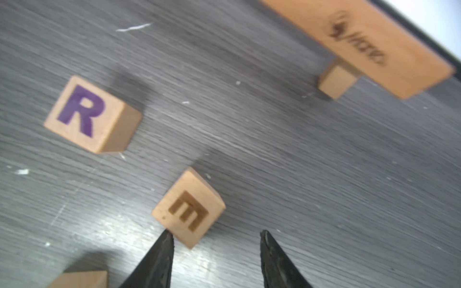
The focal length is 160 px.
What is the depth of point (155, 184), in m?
0.114
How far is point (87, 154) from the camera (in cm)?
10.9
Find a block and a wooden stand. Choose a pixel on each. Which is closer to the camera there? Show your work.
Block: at (90, 117), depth ≈ 8.3 cm
Wooden stand: at (341, 75), depth ≈ 11.4 cm
Compare the depths: 8.3 < 11.4
Closer: block
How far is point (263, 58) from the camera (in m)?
0.126
